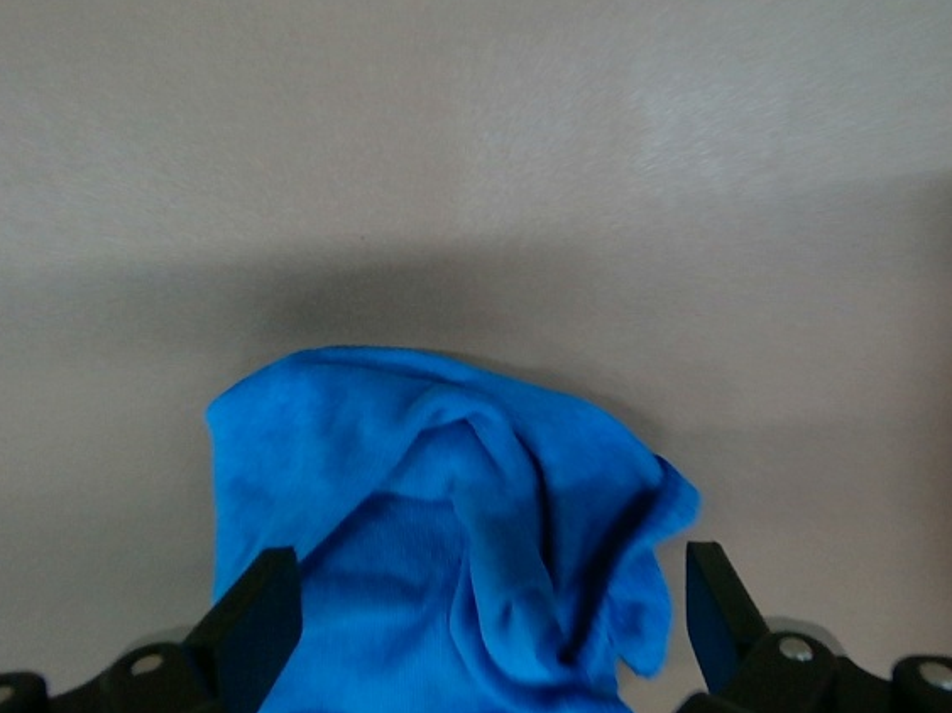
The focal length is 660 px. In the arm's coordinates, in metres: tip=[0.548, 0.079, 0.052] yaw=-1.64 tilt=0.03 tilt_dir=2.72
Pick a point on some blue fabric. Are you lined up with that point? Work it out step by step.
Blue fabric: at (474, 517)
Going straight down, the gripper lands at: (497, 526)
Gap right in the picture ≈ -0.007 m
Gap up in the picture ≈ 0.002 m
Picture right, in the arm's axes = (cos(yaw), sin(yaw)) = (cos(-1.64), sin(-1.64)) = (-0.069, -0.998)
Picture up, in the arm's axes = (-sin(yaw), cos(yaw)) = (0.998, -0.069)
Move = gap right × picture right + gap up × picture up = -0.007 × (-0.069, -0.998) + 0.002 × (0.998, -0.069) = (0.002, 0.007) m
Target = tip + move = (0.548, 0.079) + (0.002, 0.007) = (0.550, 0.086) m
Length of the move = √(0.002² + 0.007²) = 0.007 m
Lined up (within 0.02 m)? 0.007 < 0.02, so yes
